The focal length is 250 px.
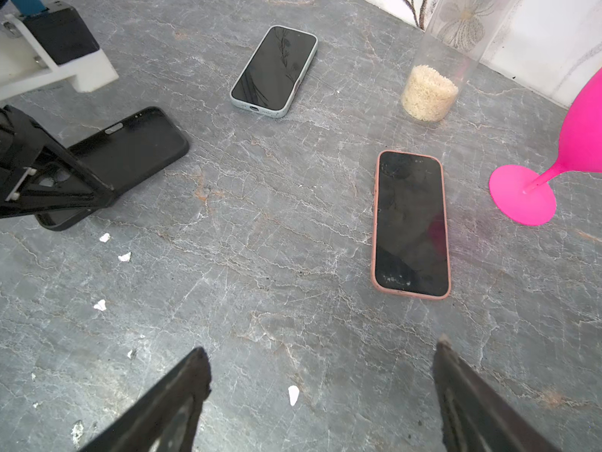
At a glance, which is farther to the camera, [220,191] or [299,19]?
[299,19]

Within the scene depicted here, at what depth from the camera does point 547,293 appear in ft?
0.770

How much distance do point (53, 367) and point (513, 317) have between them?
1.286 feet

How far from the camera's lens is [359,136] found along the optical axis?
1.004 ft

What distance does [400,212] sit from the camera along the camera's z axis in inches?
10.12

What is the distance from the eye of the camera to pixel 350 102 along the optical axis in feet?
1.074

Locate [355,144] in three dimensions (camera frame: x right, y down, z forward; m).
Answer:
(0.067, -0.093, 0.302)

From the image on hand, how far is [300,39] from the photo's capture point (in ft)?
1.169

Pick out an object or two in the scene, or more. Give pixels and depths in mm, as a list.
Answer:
- black phone case (132, 148): 297 mm

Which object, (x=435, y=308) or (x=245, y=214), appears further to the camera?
(x=245, y=214)

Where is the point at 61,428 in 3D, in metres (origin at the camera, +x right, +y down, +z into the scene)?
(-0.174, 0.137, 0.205)

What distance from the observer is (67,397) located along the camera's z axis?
21.2 cm

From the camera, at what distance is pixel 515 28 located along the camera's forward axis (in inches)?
13.44

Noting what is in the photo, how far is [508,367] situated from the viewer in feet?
0.696

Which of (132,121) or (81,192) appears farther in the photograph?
(132,121)

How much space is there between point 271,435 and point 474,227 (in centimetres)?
26.1

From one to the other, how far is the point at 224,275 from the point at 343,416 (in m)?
0.148

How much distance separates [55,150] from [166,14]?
30.8 centimetres
